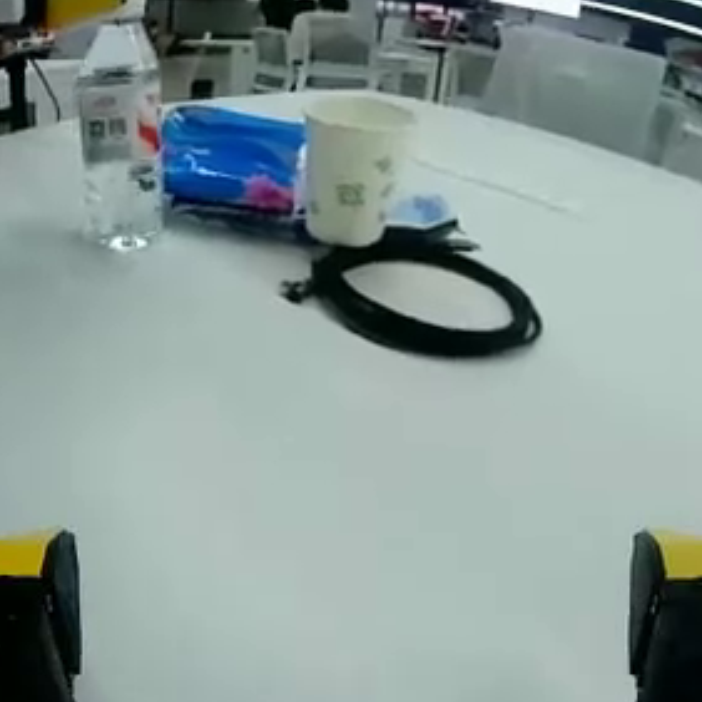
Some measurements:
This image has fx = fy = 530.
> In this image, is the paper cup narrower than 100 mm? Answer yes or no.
yes
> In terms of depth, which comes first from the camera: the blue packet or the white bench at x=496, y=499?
the white bench
